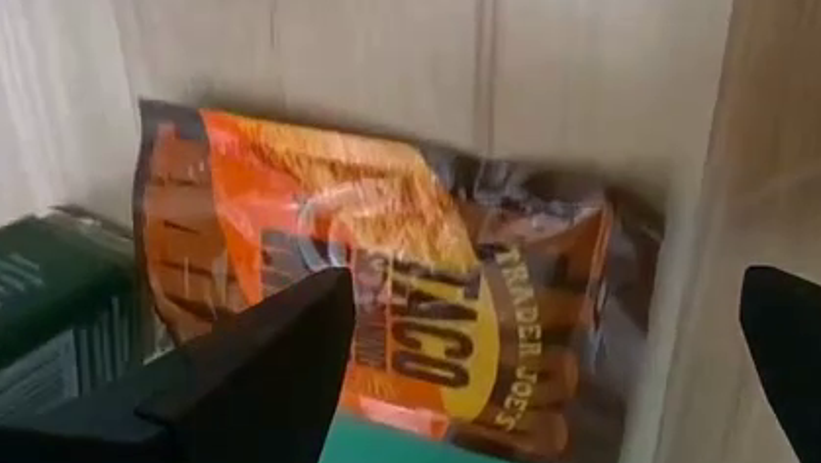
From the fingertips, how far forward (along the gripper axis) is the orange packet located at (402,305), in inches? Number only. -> 1.1
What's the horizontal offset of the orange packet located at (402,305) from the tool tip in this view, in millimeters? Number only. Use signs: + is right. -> -28
